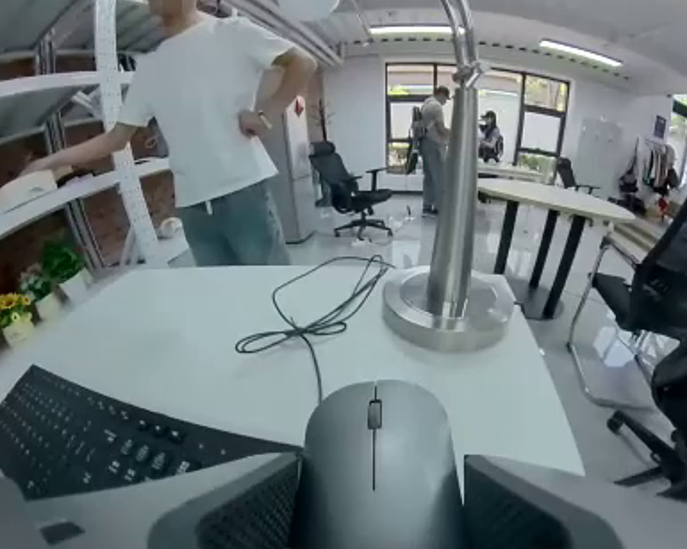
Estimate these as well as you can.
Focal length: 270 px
| sensor-to-dark grey mouse distance | 2.3 inches |
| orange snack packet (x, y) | Orange snack packet not visible |
| the point at (587,339) camera range | 46.8 inches |
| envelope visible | No |
